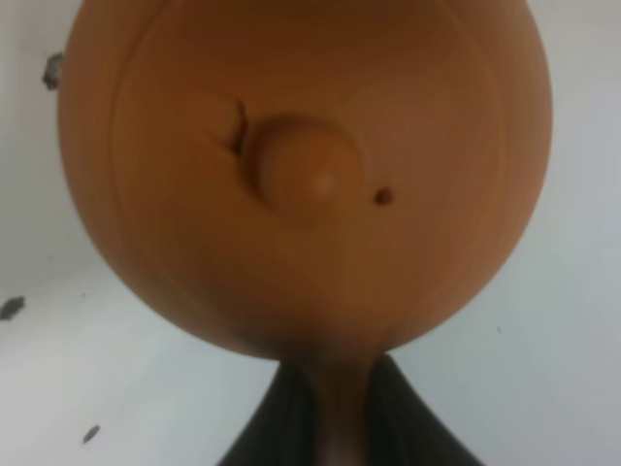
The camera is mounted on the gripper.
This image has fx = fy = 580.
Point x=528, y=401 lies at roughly 407 millimeters from the camera.
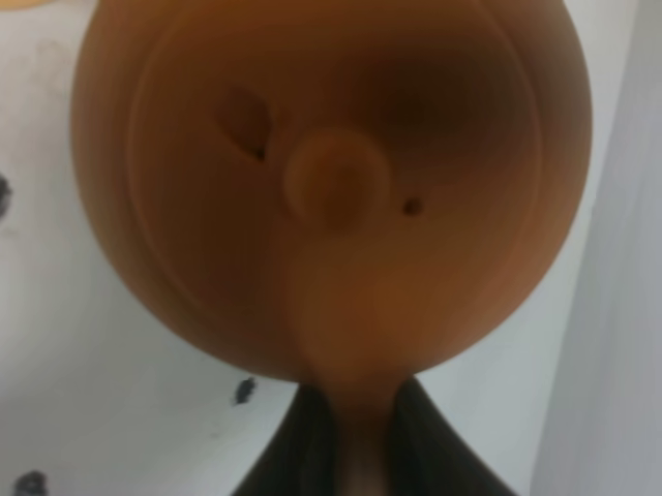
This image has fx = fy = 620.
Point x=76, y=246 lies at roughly 157 millimeters from the camera.
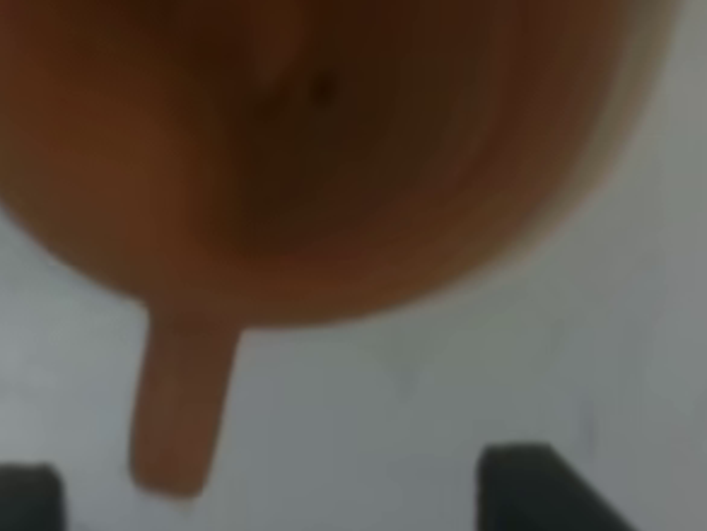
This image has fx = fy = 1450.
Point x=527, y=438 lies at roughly 235 millimeters from the camera.
